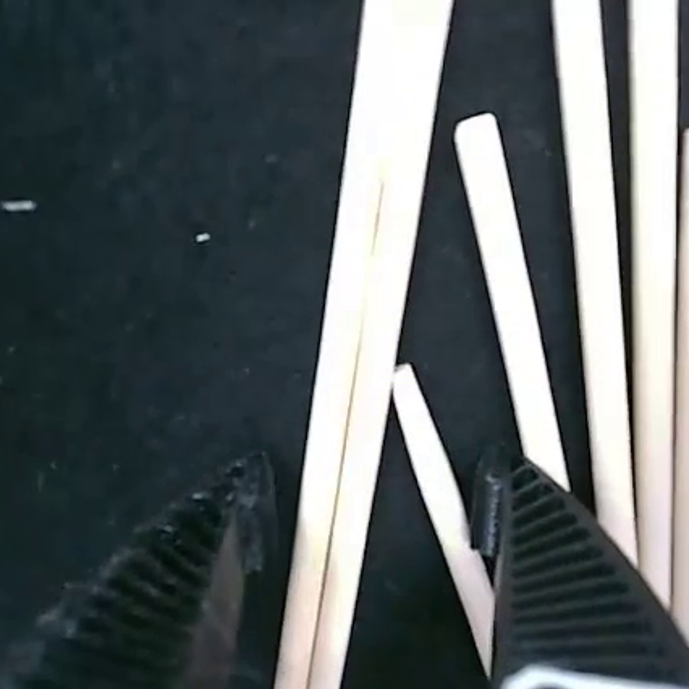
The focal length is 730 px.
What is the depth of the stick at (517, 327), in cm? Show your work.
True size ≈ 5.5 cm
Edge pixels: (473, 118), (550, 476)
Size in the image = sqrt((550 - 473)^2 + (476 - 118)^2) = 366 px
Depth = focal length * true size / size in the image = 730 * 5.5 / 366 = 11.0 cm
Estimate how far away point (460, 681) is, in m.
0.128
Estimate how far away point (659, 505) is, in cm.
11.9
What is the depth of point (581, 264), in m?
0.107
